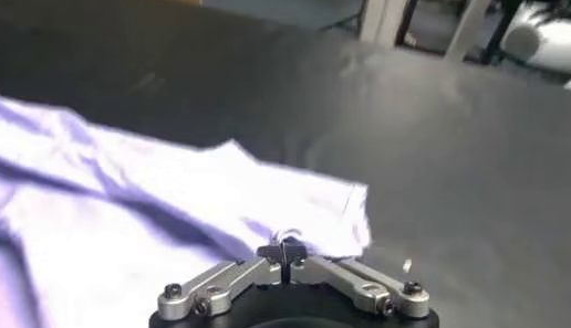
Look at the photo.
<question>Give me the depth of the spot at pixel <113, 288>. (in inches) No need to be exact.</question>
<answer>~9 in</answer>
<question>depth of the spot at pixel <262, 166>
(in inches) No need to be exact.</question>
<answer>~13 in</answer>
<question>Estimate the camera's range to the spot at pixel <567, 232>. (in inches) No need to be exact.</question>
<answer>~13 in</answer>
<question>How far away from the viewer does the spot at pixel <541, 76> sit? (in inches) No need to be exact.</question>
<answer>~93 in</answer>
